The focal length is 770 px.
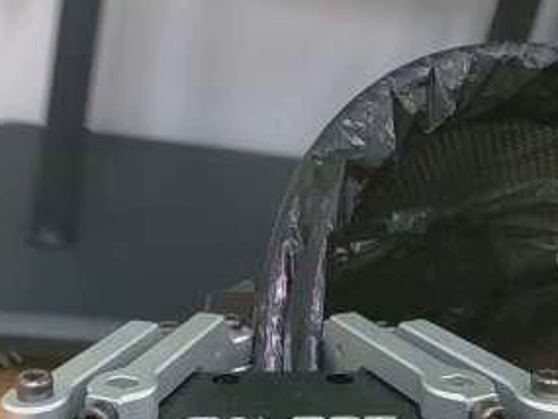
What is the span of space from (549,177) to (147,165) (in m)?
0.718

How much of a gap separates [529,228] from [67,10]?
0.516m

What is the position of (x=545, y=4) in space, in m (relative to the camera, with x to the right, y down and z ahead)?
(0.336, -0.259, 0.973)

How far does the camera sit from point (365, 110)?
0.214 metres

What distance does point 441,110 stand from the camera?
0.756 feet

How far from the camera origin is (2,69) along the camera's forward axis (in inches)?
38.61

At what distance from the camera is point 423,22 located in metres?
1.045

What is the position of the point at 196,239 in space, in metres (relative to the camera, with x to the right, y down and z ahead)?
(-0.086, 0.031, 0.803)

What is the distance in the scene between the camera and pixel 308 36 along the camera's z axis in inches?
40.49

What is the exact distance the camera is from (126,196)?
849mm

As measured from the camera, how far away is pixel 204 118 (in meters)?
1.058

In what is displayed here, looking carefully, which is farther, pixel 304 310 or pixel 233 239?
pixel 233 239

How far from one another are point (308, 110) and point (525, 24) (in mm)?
307

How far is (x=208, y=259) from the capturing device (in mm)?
773

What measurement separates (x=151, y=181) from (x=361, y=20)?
0.366m

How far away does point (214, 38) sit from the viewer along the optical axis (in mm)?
1009

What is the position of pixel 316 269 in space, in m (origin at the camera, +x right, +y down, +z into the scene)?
(0.009, 0.014, 0.188)

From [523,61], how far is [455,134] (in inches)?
1.23

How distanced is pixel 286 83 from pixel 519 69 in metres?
0.826
